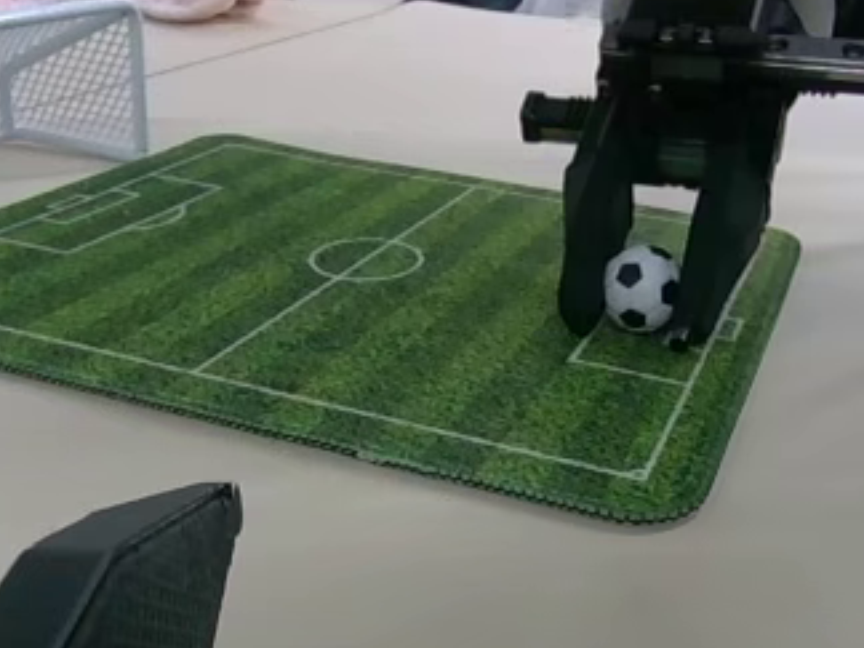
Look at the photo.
[request] Camera distance of the ball at pixel [644, 292]? (in centimeters)
[reply] 26.3 cm
[request] Find the true width of the ball at pixel [644, 292]. (in centimeters)
[reply] 1.8 cm
